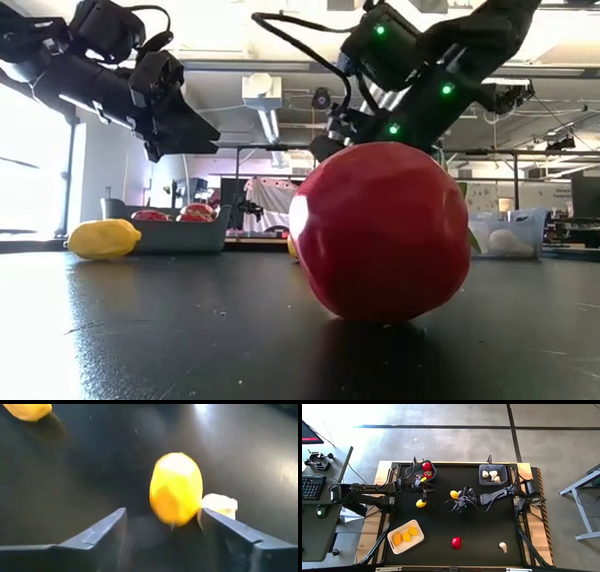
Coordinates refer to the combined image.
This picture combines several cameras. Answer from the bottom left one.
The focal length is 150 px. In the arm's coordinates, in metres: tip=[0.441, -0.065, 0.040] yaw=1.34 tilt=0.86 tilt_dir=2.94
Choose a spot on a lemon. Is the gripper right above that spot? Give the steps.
Lemon: at (176, 488)
Spot straight below the gripper: (165, 519)
Error right in the image ≈ 0.008 m
Error up in the image ≈ 0.018 m
Image right, in the arm's axes = (cos(yaw), sin(yaw)) = (cos(1.34), sin(1.34)) = (0.229, 0.973)
Image up, in the arm's axes = (-sin(yaw), cos(yaw)) = (-0.973, 0.229)
Move = error right · image right + error up · image up = 0.008 · (0.229, 0.973) + 0.018 · (-0.973, 0.229) = (-0.016, 0.012) m
New position = tip + move = (0.441, -0.065) + (-0.016, 0.012) = (0.425, -0.053) m
Distance to move = √((-0.016)² + 0.012²) = 0.02000 m
Lined up (within 0.02 m)? 0.02000 ≥ 0.02, so no
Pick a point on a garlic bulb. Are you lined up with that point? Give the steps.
Garlic bulb: at (218, 505)
Spot straight below the gripper: (165, 519)
Error right in the image ≈ 0.049 m
Error up in the image ≈ 0.016 m
Image right, in the arm's axes = (cos(yaw), sin(yaw)) = (cos(1.34), sin(1.34)) = (0.229, 0.973)
Image up, in the arm's axes = (-sin(yaw), cos(yaw)) = (-0.973, 0.229)
Move = error right · image right + error up · image up = 0.049 · (0.229, 0.973) + 0.016 · (-0.973, 0.229) = (-0.004, 0.051) m
New position = tip + move = (0.441, -0.065) + (-0.004, 0.051) = (0.437, -0.014) m
Distance to move = √((-0.004)² + 0.051²) = 0.051 m
Lined up (within 0.02 m)? 0.051 ≥ 0.02, so no
